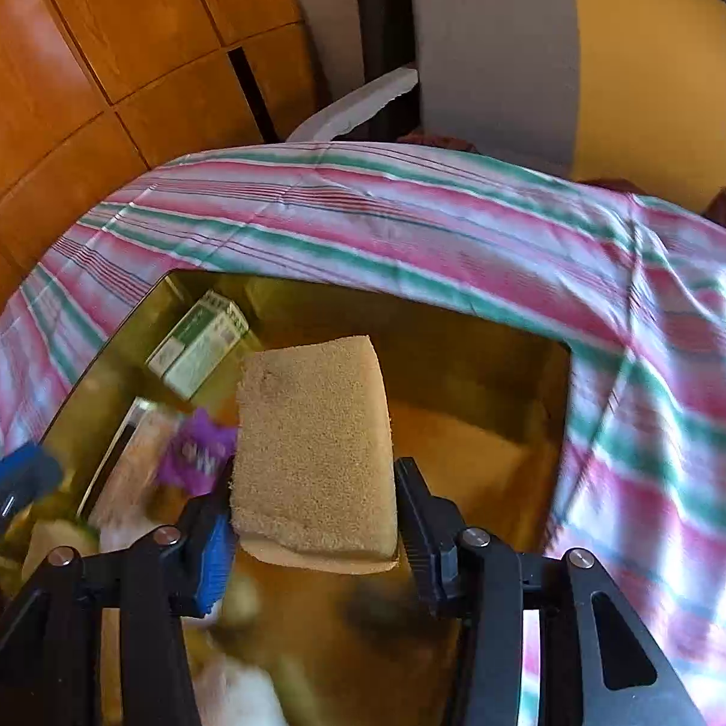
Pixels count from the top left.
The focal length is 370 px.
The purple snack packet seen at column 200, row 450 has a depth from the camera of 0.183m.
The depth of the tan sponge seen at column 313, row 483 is 0.089m.
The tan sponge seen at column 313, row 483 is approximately 0.042m in width.
